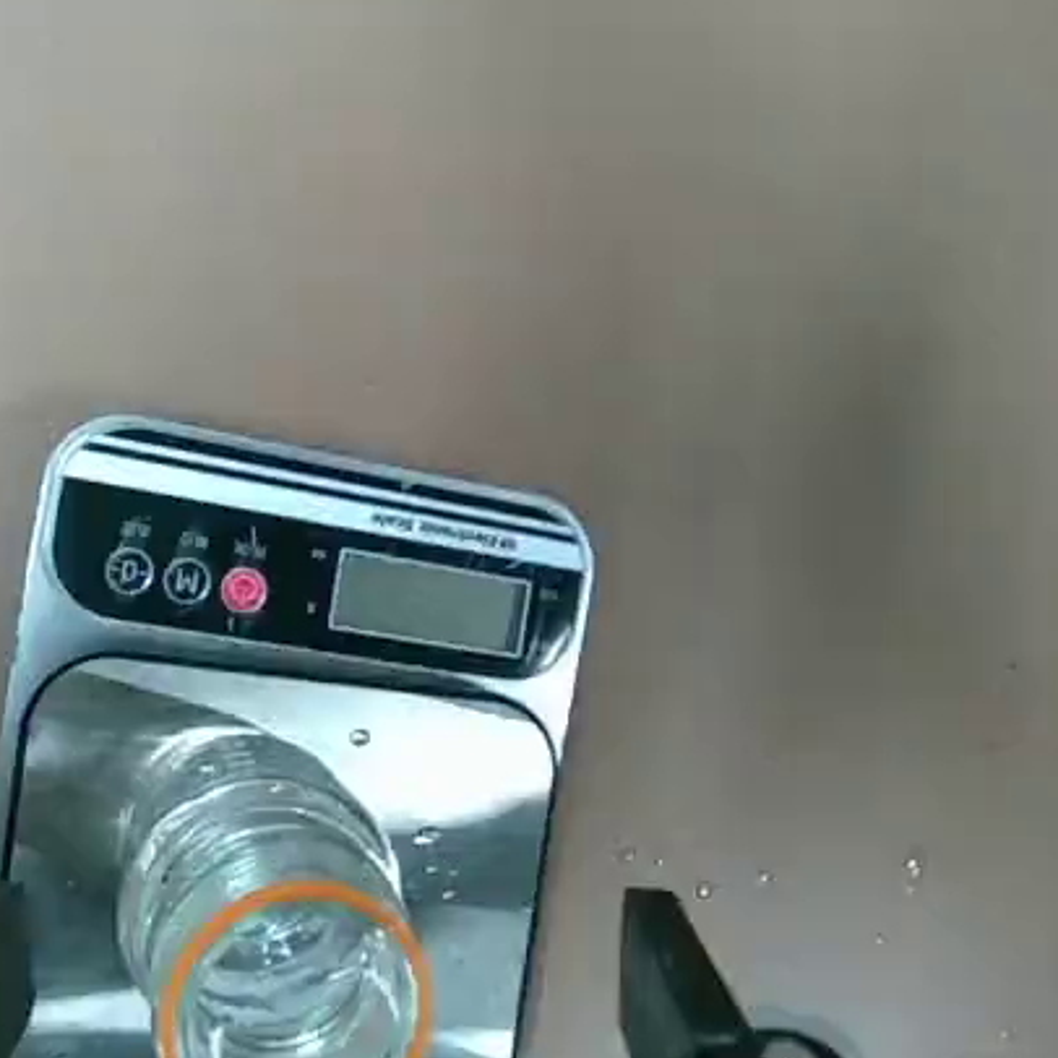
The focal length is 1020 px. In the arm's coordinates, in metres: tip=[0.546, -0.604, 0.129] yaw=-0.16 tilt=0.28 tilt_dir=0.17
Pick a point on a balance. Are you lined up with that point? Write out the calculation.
Balance: at (295, 665)
Spot straight below the gripper: (277, 815)
Gap right in the image ≈ 0.012 m
Gap up in the image ≈ 0.026 m
Image right, in the arm's axes = (cos(yaw), sin(yaw)) = (cos(-0.16), sin(-0.16)) = (0.987, -0.159)
Image up, in the arm's axes = (-sin(yaw), cos(yaw)) = (0.159, 0.987)
Move = gap right * image right + gap up * image up = 0.012 * (0.987, -0.159) + 0.026 * (0.159, 0.987) = (0.016, 0.024) m
New position = tip + move = (0.546, -0.604) + (0.016, 0.024) = (0.562, -0.580) m
Length of the move = sqrt(0.016^2 + 0.024^2) = 0.029 m
Lined up (within 0.02 m)? 0.029 >= 0.02, so no
